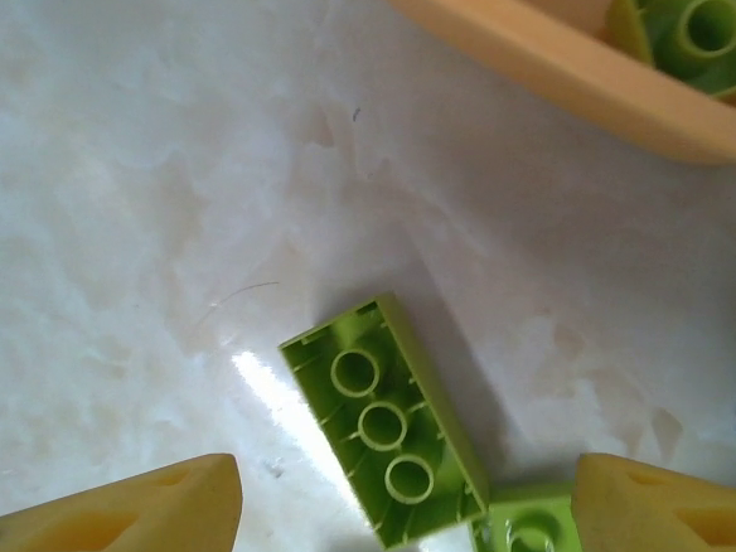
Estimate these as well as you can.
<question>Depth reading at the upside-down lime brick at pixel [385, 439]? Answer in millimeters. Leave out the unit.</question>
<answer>134</answer>
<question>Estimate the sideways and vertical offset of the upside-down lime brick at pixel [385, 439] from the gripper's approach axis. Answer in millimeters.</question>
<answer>5 to the left, 22 down</answer>
